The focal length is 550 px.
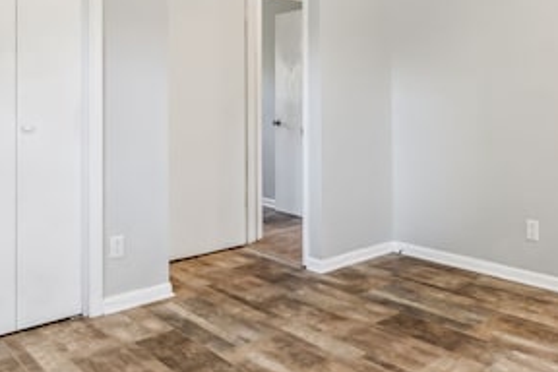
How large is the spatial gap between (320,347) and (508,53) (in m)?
2.14

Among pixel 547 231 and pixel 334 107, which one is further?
pixel 334 107

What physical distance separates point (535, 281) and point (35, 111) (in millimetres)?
3031

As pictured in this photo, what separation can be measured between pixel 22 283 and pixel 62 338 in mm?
364

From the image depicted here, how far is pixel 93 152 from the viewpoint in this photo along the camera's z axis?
3.29m

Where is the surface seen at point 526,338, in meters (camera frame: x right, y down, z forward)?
(1.23, 0.76, 2.66)

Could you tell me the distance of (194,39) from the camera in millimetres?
4304

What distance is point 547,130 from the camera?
317 cm

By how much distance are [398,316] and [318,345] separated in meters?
0.53

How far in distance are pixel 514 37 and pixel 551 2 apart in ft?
1.08

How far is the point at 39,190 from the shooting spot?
128 inches

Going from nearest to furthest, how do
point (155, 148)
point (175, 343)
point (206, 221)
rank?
point (175, 343) → point (155, 148) → point (206, 221)

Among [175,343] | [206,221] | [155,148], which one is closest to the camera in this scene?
[175,343]

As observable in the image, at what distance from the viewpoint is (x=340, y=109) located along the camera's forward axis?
13.0 feet

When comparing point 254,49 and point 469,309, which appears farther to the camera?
point 254,49

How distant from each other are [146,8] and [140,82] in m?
0.44

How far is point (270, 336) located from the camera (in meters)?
2.96

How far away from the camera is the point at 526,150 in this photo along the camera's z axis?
10.9 ft

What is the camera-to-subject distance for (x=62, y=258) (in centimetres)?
336

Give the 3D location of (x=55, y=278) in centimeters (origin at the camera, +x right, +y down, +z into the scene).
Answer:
(-113, 46, 335)

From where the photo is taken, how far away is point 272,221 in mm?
5619

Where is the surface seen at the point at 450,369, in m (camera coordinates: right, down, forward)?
(0.76, 0.80, 2.44)

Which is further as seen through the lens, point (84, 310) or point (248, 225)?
point (248, 225)
